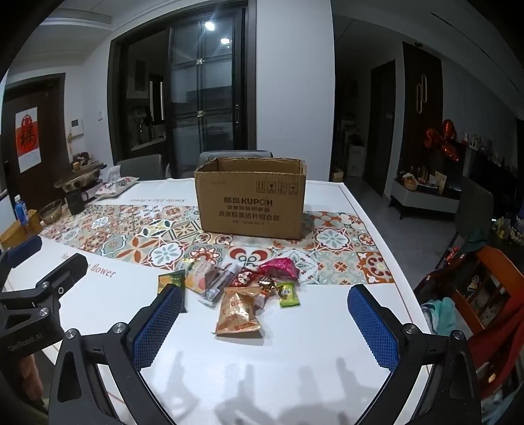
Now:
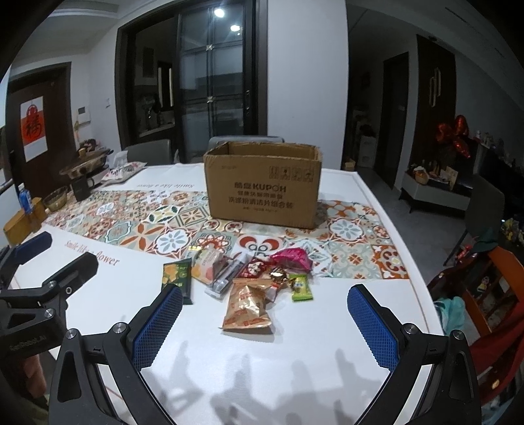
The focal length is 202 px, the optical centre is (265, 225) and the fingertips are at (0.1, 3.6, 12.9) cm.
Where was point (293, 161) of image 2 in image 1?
[278, 176]
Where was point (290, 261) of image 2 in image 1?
[278, 270]
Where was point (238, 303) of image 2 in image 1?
[229, 310]
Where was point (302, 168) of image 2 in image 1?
[287, 182]
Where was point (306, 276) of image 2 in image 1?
[293, 283]
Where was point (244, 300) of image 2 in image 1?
[235, 306]
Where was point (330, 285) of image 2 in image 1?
[317, 291]
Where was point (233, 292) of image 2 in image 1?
[225, 300]
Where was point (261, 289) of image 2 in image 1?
[250, 296]
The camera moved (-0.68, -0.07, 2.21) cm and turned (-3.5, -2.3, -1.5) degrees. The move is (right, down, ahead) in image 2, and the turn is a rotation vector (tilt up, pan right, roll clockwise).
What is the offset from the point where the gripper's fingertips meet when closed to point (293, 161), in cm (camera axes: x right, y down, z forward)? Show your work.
Same point in image 1: (278, 176)
Lens distortion: small
Corrected for the turn = (278, 176) rotated by (3.5, 2.3, 1.5) degrees = (288, 163)
Disparity in x = 288 − 293 = -5 px, too small to triangulate
Depth ≈ 34.7 cm
Right of the camera ≈ 5.1 cm
Down from the camera ≈ -11.4 cm
From the fingertips = (right, down, depth) − fingertips = (5.1, -11.4, 34.7) − (0.1, 3.6, 12.9) = (5.0, -15.0, 21.8) cm
Between the fingers? no
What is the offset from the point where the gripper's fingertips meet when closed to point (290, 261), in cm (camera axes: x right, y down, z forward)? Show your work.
Same point in image 1: (278, 270)
Lens distortion: small
Corrected for the turn = (278, 270) rotated by (3.5, 2.3, 1.5) degrees = (285, 258)
Disparity in x = 285 − 290 = -5 px, too small to triangulate
Depth ≈ 31.0 cm
Right of the camera ≈ 4.0 cm
Down from the camera ≈ 5.6 cm
From the fingertips = (right, down, depth) − fingertips = (4.0, 5.6, 31.0) − (0.1, 3.6, 12.9) = (3.9, 2.0, 18.1) cm
Between the fingers? no
